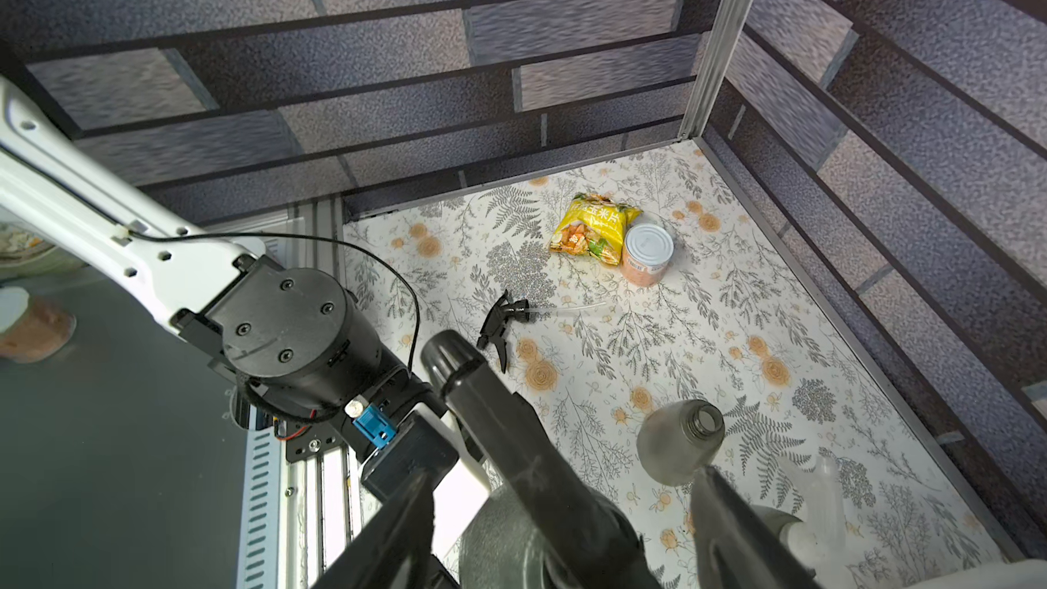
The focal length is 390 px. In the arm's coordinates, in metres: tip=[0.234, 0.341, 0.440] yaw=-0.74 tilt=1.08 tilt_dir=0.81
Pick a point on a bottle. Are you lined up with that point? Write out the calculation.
Bottle: pixel (682, 432)
Where the gripper would land, going straight down: (538, 546)
Error right in the image ~ 0.138 m
Error up in the image ~ 0.087 m
Image right, in the arm's axes = (cos(yaw), sin(yaw)) = (cos(-0.74), sin(-0.74)) = (0.738, -0.674)
Image up, in the arm's axes = (-sin(yaw), cos(yaw)) = (0.674, 0.738)
Move = error right * image right + error up * image up = 0.138 * (0.738, -0.674) + 0.087 * (0.674, 0.738) = (0.160, -0.029) m
New position = tip + move = (0.234, 0.341) + (0.160, -0.029) = (0.394, 0.312) m
Distance to move = sqrt(0.160**2 + (-0.029)**2) = 0.163 m
Lined up (within 0.02 m)? 0.163 >= 0.02, so no
